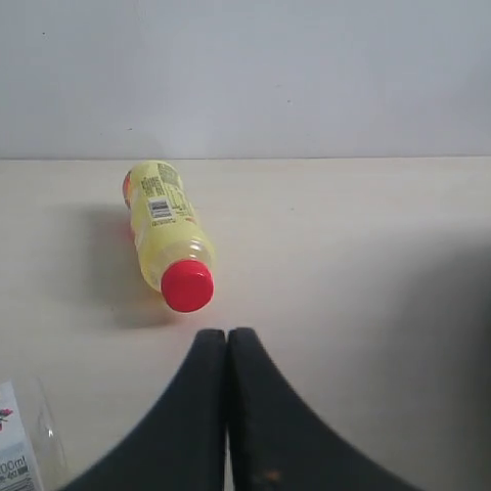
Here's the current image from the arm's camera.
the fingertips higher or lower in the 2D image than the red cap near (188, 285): lower
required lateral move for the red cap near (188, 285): left
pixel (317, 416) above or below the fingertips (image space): below
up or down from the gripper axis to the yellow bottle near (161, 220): down
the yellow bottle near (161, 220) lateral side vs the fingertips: left
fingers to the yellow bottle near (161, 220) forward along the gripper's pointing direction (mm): 297
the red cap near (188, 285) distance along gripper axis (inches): 9.2
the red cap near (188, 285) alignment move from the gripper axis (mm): left 23; down 99
